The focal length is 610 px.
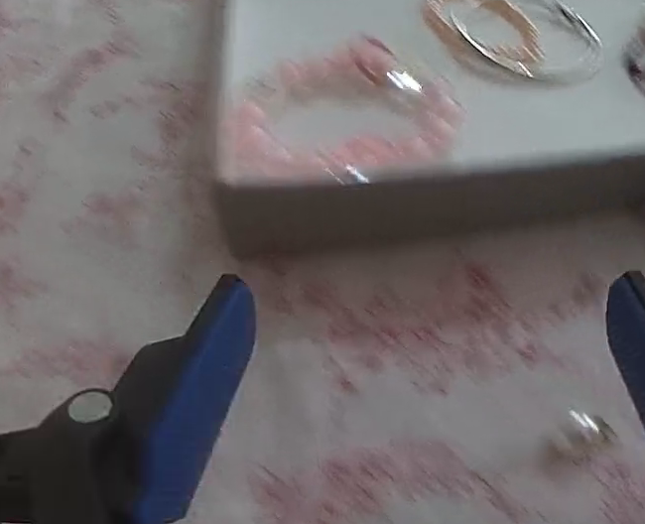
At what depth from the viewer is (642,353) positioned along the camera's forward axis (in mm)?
94

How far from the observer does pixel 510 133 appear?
0.749 feet

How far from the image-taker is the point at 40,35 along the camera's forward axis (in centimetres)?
28.7

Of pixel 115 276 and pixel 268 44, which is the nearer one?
pixel 115 276

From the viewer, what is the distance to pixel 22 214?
212 mm

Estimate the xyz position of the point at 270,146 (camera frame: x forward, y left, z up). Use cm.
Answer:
(21.6, 1.9, 4.1)

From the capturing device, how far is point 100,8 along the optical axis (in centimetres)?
30.0

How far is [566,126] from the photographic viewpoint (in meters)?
0.23

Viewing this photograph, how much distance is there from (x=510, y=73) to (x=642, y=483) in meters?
0.18

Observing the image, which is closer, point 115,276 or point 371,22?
point 115,276

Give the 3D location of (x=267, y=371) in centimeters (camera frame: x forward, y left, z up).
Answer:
(17.5, 1.6, -3.2)

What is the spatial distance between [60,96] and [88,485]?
0.745 feet

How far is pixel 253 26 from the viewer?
27.8cm

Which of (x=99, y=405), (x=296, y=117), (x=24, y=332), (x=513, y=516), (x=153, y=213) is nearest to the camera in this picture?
(x=99, y=405)

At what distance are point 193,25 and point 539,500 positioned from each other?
258 millimetres

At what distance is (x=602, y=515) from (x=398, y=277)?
0.10 meters

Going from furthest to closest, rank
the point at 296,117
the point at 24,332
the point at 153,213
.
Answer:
the point at 296,117
the point at 153,213
the point at 24,332

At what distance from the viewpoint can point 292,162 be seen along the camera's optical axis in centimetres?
21.1

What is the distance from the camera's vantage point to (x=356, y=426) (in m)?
0.16

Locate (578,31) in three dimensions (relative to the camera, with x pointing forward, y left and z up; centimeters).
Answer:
(27.2, -12.8, 11.5)

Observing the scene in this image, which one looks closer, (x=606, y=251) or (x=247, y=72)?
(x=606, y=251)

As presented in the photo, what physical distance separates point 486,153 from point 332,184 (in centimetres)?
8.0

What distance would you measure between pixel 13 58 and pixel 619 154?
284 mm
